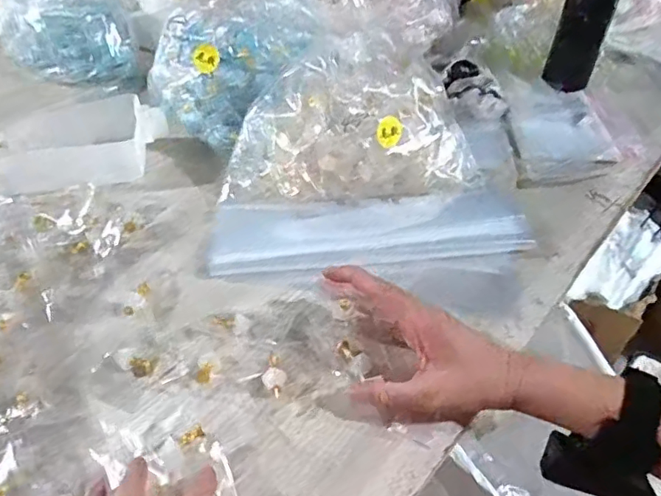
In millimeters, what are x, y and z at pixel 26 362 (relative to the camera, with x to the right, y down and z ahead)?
(-236, 88, 423)

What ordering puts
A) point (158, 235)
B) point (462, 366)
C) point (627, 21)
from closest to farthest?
point (462, 366)
point (158, 235)
point (627, 21)

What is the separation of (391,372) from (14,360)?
0.297 metres

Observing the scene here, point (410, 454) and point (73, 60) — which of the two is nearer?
point (410, 454)

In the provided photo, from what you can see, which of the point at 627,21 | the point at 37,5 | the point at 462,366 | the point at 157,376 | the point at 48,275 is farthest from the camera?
the point at 627,21

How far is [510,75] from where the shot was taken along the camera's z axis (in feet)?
2.543

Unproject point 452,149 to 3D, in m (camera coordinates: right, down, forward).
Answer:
(0.128, -0.103, 0.580)

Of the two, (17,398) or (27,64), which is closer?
(17,398)

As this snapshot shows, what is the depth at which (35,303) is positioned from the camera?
0.464 meters

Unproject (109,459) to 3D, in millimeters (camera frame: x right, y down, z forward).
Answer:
(-145, 138, 359)

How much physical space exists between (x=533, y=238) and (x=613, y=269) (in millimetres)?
527

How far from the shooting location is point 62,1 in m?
0.727

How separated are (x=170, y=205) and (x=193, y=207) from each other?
0.078ft

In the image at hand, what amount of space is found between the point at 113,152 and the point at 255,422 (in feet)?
1.171

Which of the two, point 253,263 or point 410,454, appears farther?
point 253,263

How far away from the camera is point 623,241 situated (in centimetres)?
100.0

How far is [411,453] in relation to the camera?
395 millimetres

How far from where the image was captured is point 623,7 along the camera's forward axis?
81.7cm

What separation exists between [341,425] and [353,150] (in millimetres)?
260

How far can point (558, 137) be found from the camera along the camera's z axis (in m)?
0.677

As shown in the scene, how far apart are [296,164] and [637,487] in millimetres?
383

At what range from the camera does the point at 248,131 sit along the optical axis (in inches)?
22.21

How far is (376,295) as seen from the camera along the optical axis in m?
0.399
